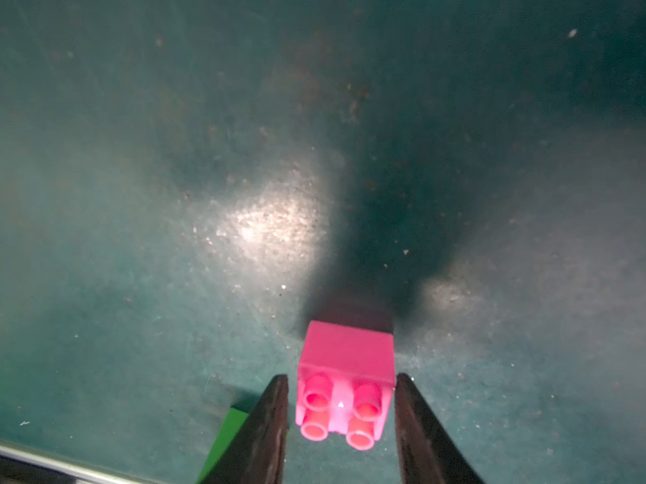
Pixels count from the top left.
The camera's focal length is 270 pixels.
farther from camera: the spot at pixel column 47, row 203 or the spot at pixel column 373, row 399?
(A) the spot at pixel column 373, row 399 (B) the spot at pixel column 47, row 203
(B)
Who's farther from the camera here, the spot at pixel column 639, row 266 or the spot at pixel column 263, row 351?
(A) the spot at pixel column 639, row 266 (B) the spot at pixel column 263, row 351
(B)
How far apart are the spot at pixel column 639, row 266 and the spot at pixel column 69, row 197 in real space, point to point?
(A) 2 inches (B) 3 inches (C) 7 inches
(C)
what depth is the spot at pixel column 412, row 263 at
3 inches
